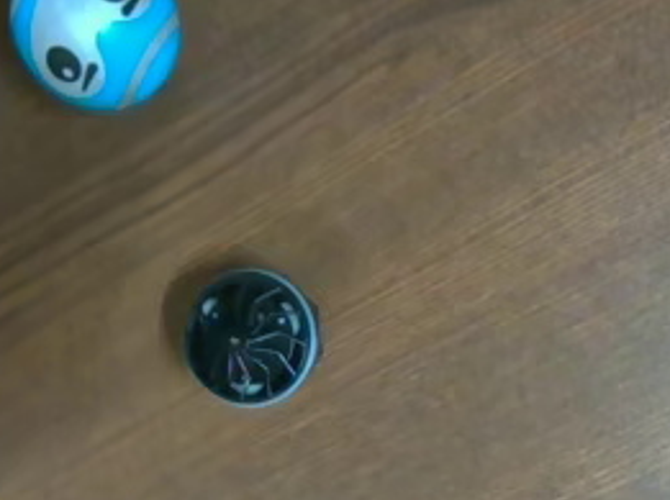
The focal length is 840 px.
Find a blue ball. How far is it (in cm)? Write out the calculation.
Pixel: (96, 8)
Opposite edges: (11, 20), (178, 20)
Size in pixels = 178 - 11 = 167 px
Physical size: about 5.7 cm
Distance from the camera = focal length * physical size / size in pixels = 840 * 5.7 / 167 = 28.7 cm
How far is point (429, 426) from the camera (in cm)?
33.2
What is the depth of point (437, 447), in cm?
33.2
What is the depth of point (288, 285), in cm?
31.4
